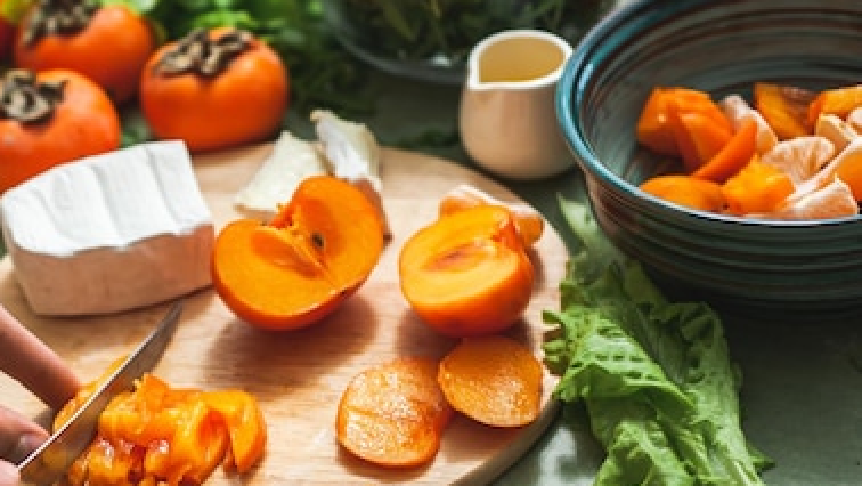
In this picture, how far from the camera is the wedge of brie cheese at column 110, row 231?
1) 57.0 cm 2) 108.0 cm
2) 108.0 cm

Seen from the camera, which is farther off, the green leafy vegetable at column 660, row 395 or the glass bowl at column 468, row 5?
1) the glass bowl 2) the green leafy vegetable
1) the glass bowl

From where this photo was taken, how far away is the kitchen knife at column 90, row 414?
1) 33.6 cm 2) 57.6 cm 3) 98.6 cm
3) 98.6 cm

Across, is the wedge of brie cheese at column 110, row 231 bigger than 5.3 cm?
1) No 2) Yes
2) Yes

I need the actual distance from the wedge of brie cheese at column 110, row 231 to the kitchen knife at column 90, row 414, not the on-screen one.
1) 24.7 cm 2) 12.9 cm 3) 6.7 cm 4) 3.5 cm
2) 12.9 cm

